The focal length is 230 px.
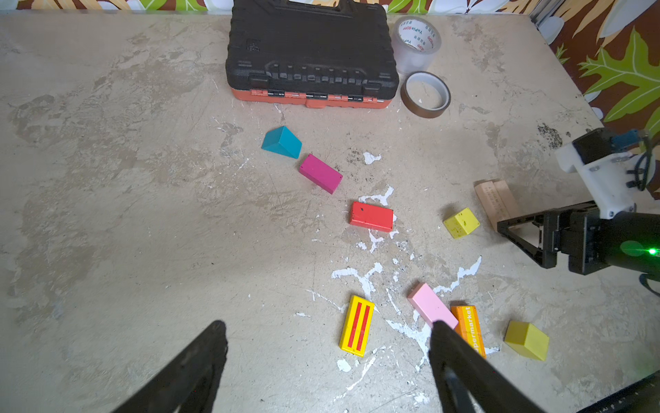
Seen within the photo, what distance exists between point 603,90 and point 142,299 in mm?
969

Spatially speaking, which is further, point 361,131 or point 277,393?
point 361,131

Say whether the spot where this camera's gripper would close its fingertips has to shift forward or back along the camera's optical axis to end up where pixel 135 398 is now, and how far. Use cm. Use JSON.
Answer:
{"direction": "back", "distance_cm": 3.5}

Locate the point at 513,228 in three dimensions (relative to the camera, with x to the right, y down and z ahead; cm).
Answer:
(29.3, 3.7, 36.7)

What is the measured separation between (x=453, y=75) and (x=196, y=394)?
1.926 ft

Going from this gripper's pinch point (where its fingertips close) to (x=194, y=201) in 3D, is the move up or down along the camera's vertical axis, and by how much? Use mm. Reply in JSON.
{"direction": "up", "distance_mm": 54}

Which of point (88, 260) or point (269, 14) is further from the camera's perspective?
point (269, 14)

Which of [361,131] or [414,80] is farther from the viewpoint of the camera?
[414,80]

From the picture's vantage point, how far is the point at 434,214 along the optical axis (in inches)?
14.22

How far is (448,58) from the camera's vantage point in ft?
1.618

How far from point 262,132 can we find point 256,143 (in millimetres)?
21

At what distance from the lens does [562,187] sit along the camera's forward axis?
1.375 feet

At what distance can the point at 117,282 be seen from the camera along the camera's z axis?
26.9cm

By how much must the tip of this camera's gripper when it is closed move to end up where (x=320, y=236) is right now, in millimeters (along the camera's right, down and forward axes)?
(-10, -8, 228)

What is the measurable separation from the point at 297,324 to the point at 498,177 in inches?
15.76

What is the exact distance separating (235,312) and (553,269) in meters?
0.469

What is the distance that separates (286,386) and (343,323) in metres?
0.090

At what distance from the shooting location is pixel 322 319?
28.8cm

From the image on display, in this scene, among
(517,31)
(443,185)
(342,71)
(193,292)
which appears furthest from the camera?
(517,31)

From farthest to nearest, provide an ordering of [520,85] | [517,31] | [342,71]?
[517,31] > [520,85] > [342,71]

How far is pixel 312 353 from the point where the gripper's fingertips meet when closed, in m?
0.214

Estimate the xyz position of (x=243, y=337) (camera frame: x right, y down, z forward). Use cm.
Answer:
(-9.9, 14.4, 26.9)

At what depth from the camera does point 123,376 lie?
0.794 ft

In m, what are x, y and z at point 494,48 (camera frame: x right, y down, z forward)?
(0.379, -0.334, 0.530)

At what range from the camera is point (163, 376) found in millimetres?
66

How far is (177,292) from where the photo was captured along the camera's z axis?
0.274 m

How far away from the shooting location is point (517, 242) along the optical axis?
31.9cm
